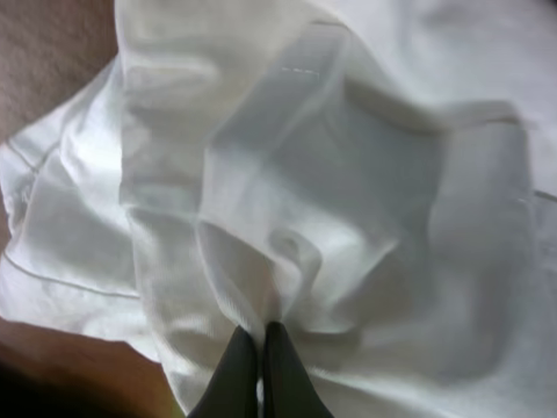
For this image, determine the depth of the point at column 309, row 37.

126 millimeters.

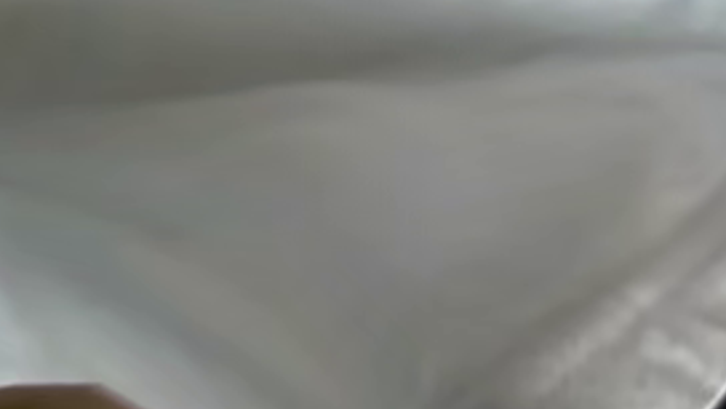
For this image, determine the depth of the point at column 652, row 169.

276 millimeters.

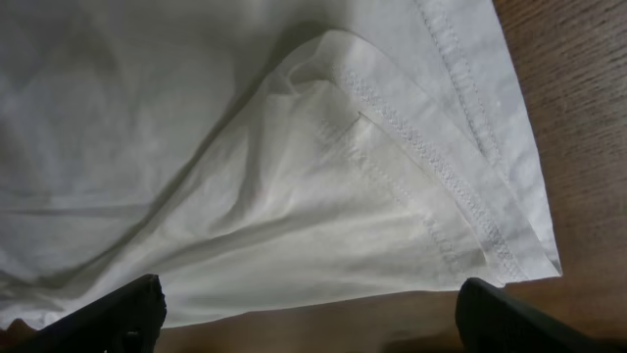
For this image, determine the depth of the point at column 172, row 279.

272 millimeters.

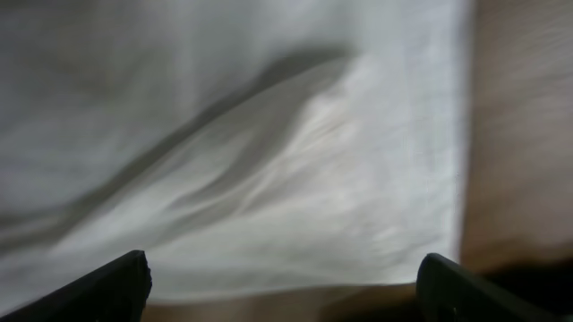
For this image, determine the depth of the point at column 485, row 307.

65 millimeters.

